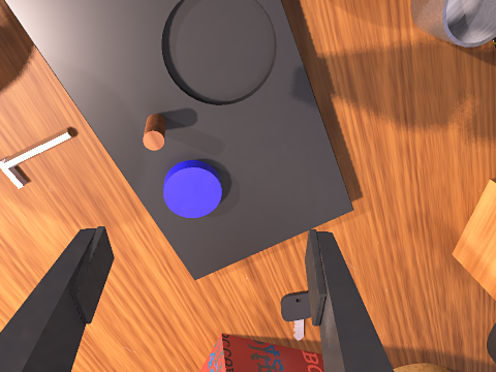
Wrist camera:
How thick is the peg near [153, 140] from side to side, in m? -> 0.009m
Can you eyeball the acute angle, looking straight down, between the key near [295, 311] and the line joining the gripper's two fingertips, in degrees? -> 86 degrees
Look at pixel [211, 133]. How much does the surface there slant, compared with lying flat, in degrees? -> 0 degrees
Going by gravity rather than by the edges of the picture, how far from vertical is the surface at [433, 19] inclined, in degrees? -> 2 degrees
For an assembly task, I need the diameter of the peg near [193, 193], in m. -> 0.028m
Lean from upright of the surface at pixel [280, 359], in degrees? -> 0 degrees
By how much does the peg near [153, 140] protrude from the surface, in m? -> 0.022m
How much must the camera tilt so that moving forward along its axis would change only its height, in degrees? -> 29 degrees
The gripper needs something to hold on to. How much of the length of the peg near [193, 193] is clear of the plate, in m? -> 0.008m
